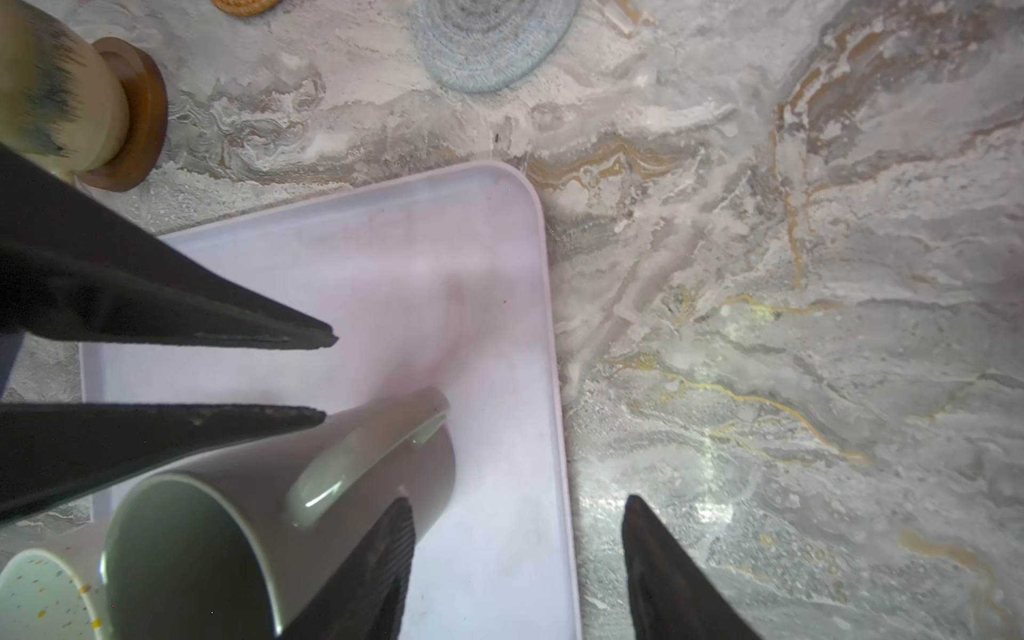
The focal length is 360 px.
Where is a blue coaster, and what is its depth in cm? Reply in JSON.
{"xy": [492, 38], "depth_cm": 20.0}
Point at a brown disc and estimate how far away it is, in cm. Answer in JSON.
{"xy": [142, 110], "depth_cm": 27.1}
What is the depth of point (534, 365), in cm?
19.6
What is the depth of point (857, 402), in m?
0.159
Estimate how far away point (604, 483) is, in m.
0.190
